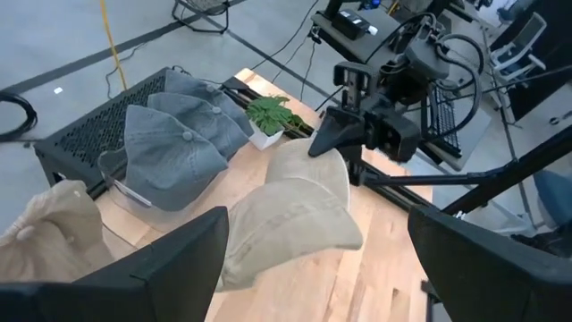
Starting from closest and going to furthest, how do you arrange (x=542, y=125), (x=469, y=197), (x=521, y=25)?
(x=469, y=197)
(x=521, y=25)
(x=542, y=125)

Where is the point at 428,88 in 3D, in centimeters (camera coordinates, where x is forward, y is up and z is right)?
(39.8, 10.5, 19.4)

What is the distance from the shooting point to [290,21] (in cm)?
340.7

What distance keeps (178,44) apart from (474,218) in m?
2.807

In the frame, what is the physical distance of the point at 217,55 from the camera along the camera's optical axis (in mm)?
2415

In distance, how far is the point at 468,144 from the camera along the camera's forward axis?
108.9 cm

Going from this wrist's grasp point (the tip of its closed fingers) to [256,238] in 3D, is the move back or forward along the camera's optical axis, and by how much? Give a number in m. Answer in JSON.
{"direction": "forward", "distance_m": 0.156}

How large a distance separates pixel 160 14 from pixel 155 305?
292.6cm

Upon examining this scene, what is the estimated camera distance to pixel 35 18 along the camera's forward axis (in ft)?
6.121

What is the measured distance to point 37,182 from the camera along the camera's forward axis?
1.258m

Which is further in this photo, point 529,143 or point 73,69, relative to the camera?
point 529,143

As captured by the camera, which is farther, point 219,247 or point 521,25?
point 521,25

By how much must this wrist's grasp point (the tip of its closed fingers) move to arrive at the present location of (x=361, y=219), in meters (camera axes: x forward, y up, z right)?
(0.647, -0.125, 0.181)

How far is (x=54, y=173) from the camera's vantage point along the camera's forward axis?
900 mm

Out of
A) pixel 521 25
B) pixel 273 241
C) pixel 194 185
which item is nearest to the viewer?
pixel 273 241

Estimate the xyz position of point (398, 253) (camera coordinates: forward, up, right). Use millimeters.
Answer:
(735, -227, 280)

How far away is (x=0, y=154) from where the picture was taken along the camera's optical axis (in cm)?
127.1

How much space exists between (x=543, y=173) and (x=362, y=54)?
2.024 meters

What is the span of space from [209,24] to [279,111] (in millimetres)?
2386

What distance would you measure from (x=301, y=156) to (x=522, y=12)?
523.2 centimetres

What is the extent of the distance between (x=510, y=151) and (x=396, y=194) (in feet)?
11.925

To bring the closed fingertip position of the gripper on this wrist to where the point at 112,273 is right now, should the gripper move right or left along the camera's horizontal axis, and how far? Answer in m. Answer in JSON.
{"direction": "left", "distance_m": 0.048}

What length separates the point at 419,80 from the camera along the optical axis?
391 millimetres

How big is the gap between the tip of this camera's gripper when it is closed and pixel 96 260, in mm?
330

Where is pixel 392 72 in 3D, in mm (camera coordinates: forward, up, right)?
(404, 128, 146)

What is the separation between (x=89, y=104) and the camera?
1.628 meters
